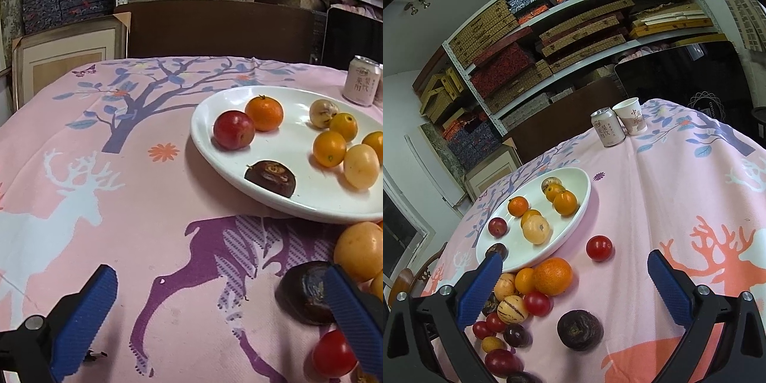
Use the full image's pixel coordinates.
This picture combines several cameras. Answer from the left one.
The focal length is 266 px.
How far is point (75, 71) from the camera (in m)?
0.51
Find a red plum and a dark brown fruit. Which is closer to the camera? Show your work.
Red plum: at (233, 129), depth: about 24.9 cm
Dark brown fruit: at (271, 179), depth: about 20.1 cm
Compare the depths: 20.1 < 24.9
Closer to the camera: dark brown fruit
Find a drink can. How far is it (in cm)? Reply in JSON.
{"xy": [360, 78], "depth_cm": 40.9}
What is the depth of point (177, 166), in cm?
25.7
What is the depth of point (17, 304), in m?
0.13
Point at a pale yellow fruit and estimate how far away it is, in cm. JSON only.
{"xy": [361, 166], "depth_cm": 21.7}
